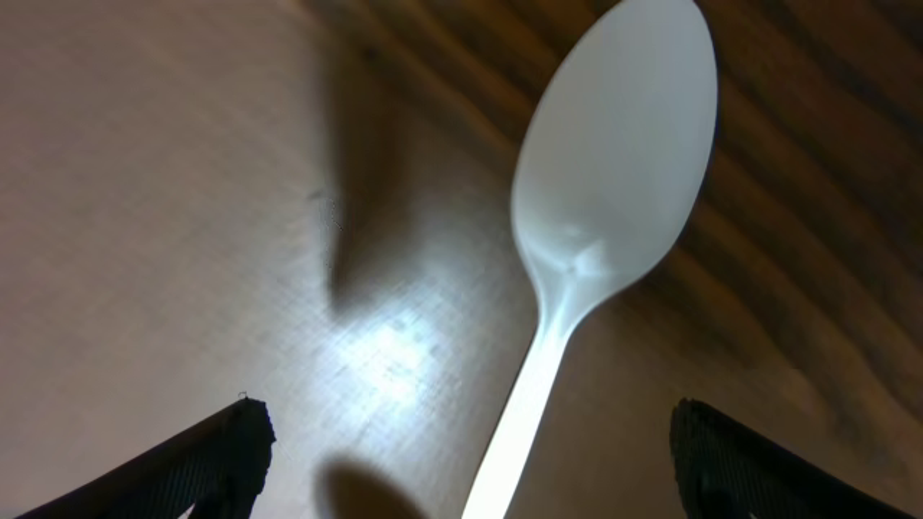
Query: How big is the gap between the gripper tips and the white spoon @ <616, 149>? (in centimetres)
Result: approx. 6.6 cm
